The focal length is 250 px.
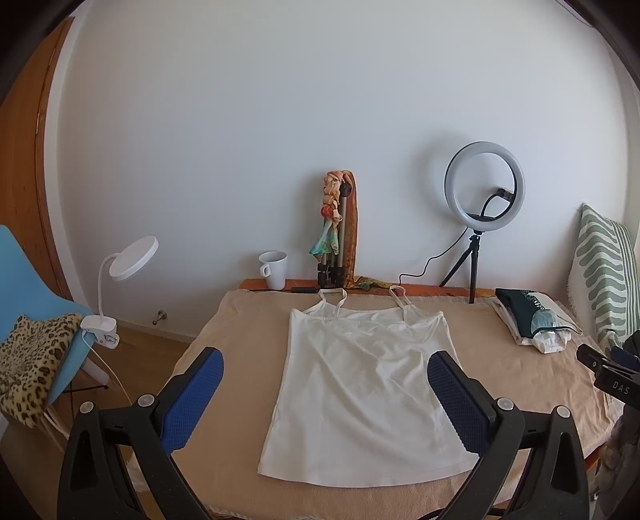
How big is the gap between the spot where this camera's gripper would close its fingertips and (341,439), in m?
0.268

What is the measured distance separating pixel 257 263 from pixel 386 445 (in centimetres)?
63.8

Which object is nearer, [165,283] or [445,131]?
[445,131]

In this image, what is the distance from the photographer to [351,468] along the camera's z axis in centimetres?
25.9

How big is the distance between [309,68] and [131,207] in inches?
31.08

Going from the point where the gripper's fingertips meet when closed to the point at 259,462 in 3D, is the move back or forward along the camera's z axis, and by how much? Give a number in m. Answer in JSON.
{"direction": "forward", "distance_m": 0.132}

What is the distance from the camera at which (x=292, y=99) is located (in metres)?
0.532

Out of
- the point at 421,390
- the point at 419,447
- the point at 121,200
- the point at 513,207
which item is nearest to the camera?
the point at 419,447

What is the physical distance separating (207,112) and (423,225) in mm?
735

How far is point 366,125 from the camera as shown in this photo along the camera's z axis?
0.553 m

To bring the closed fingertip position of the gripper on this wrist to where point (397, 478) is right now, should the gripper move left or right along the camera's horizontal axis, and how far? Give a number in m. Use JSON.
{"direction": "right", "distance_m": 0.102}

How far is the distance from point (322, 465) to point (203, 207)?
749mm

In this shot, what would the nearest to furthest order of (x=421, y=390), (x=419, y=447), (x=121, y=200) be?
(x=419, y=447) → (x=421, y=390) → (x=121, y=200)

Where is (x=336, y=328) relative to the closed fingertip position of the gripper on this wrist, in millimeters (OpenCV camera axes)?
(30, 79, 399)

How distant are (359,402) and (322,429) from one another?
7.8 centimetres

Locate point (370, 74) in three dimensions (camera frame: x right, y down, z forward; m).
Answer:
(0.127, -0.541, 0.480)

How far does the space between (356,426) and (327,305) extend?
1.134 feet

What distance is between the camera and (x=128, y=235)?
76.3cm

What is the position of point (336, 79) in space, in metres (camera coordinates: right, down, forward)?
(0.036, -0.527, 0.496)

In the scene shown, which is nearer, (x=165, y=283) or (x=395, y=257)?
(x=395, y=257)

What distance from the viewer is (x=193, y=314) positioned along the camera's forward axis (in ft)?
2.960

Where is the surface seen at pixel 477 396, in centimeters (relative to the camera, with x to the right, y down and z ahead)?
(5.6, 4.3, 6.8)

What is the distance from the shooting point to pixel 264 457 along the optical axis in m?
0.269

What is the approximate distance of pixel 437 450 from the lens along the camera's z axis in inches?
10.60

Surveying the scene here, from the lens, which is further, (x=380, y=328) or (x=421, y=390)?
(x=380, y=328)

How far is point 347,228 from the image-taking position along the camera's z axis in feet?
2.120

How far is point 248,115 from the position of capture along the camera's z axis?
1.830 ft
